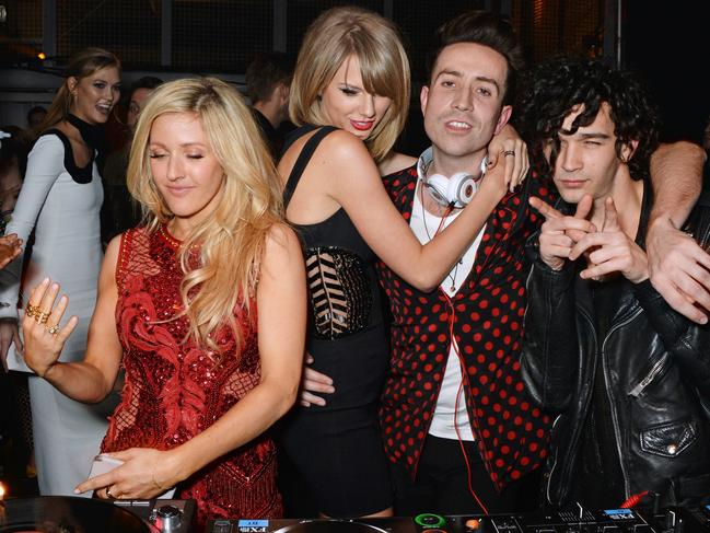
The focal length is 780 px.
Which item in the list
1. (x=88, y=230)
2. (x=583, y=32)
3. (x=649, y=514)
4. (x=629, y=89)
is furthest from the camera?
(x=583, y=32)

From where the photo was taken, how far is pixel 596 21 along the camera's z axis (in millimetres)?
6895

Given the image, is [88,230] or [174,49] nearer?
[88,230]

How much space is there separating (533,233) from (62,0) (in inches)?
276

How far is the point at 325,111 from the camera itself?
81.0 inches

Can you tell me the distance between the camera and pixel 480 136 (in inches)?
79.0

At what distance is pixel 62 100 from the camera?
3.44 metres

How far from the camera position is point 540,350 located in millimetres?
1828

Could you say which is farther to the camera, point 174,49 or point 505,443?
point 174,49

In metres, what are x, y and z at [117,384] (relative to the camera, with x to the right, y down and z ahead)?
(-0.98, 0.49, 3.21)

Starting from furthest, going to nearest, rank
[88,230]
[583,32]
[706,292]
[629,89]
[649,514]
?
[583,32] → [88,230] → [629,89] → [706,292] → [649,514]

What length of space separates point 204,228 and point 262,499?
62cm

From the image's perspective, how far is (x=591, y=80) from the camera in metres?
1.79

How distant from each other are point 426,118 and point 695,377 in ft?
3.01

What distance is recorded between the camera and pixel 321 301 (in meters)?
1.93

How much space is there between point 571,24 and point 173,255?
6480 millimetres

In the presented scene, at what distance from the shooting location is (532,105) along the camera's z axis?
6.10 ft

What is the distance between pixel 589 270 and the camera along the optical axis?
5.12 feet

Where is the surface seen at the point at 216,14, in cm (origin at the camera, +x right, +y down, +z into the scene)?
(-141, -255, 789)

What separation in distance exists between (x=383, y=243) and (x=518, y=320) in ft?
1.31

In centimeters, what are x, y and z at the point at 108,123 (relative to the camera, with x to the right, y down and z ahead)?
(-222, -129, 703)

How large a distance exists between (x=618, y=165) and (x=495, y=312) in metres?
0.46

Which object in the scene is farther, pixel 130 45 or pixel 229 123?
pixel 130 45
